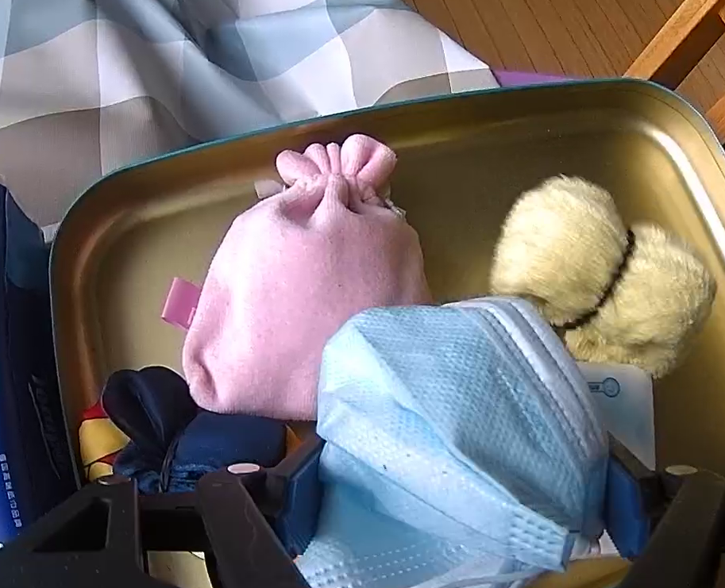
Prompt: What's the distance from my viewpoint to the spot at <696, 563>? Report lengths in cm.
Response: 6.1 centimeters.

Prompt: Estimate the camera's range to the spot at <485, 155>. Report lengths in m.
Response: 0.258 meters.

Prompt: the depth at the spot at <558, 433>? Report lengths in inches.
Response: 4.4 inches.

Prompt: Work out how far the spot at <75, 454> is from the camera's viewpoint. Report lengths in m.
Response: Around 0.178 meters.

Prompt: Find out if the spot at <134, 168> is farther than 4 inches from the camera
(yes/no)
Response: Yes.

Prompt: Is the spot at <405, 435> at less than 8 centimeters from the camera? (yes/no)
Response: No.

